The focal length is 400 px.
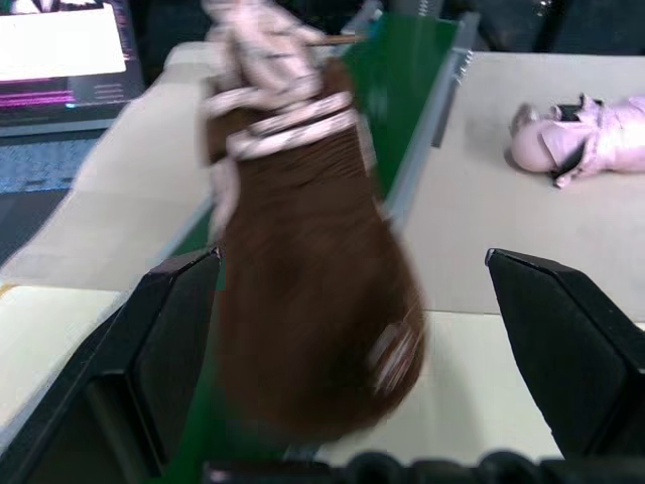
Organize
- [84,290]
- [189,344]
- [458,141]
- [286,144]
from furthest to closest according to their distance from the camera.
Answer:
[458,141], [84,290], [286,144], [189,344]

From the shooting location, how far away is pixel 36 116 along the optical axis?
45.4 cm

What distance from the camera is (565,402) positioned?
0.241ft

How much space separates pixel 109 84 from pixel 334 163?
16.51 inches

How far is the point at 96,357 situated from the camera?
0.061m

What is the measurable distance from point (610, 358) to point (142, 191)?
0.308m

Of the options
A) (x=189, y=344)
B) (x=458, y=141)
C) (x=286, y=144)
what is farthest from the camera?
(x=458, y=141)

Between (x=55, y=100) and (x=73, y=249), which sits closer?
(x=73, y=249)

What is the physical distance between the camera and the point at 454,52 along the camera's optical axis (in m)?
0.281

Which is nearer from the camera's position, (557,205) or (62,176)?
(557,205)

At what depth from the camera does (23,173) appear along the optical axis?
0.437m

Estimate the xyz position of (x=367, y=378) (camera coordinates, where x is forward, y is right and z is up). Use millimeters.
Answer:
(114, 13, -39)

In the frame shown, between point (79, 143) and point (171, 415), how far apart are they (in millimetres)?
493

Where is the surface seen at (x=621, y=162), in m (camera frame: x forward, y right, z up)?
(0.297, 0.228, 0.061)

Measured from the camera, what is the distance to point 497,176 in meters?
0.322

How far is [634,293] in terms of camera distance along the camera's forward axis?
0.242 m

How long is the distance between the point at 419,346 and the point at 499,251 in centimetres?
3.7

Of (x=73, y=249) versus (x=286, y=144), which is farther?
(x=73, y=249)

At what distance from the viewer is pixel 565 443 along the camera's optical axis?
73 millimetres

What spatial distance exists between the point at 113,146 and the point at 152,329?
34.0 centimetres

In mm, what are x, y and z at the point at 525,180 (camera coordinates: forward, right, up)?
(317, 164, 50)

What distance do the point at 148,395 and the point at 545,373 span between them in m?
0.075

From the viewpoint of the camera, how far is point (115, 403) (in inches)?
2.35
